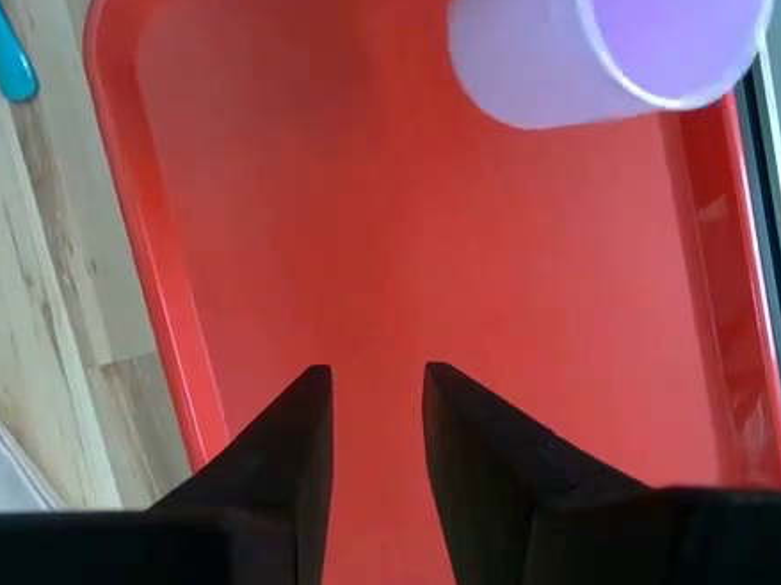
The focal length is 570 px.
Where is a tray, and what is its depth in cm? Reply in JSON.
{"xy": [374, 233], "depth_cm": 33.9}
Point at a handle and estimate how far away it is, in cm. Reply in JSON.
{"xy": [18, 84], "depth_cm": 31.2}
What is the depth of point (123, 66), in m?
0.313
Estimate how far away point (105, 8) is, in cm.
29.7
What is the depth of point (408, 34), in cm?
33.1
